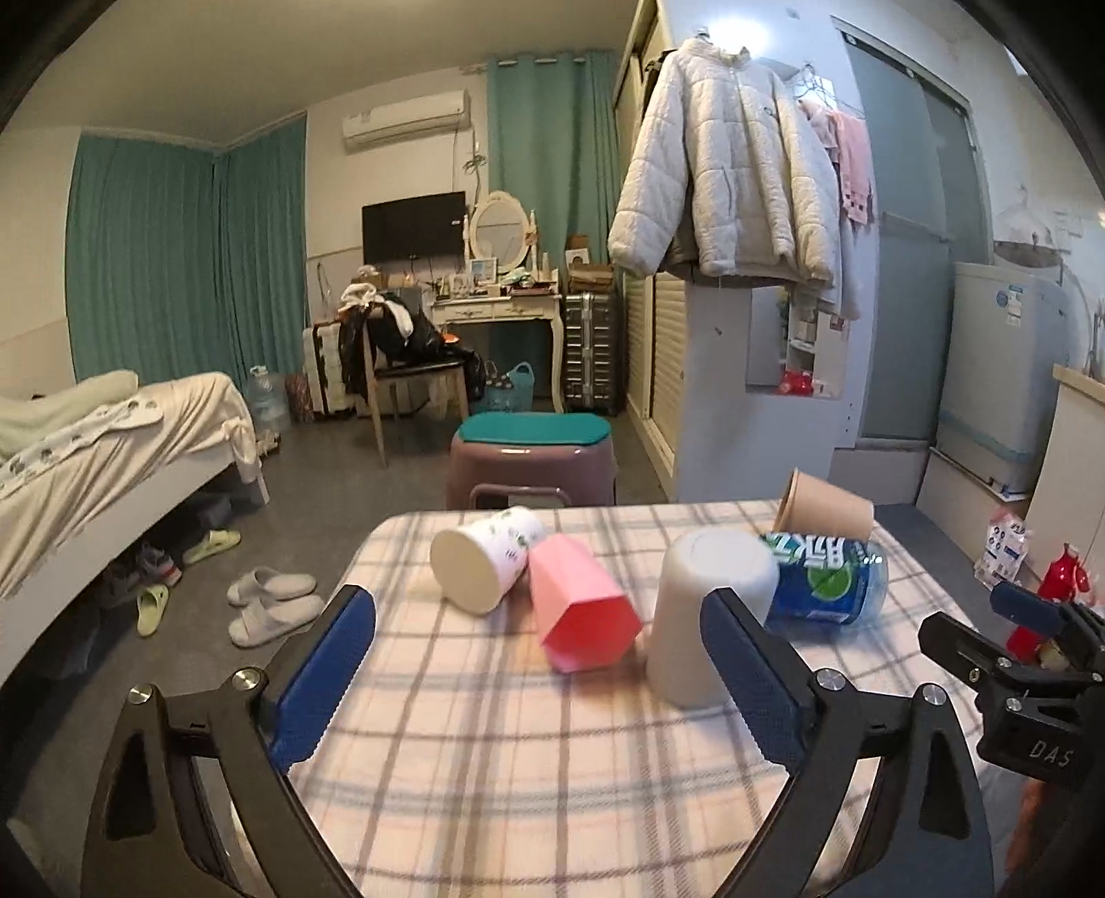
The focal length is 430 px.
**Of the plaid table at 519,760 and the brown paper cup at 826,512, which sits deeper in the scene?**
the brown paper cup

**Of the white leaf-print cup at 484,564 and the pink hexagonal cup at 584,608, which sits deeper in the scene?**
the white leaf-print cup

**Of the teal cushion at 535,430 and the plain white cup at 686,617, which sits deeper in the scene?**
the teal cushion

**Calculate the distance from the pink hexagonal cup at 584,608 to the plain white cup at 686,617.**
64 millimeters

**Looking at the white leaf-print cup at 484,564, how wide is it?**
63 millimeters

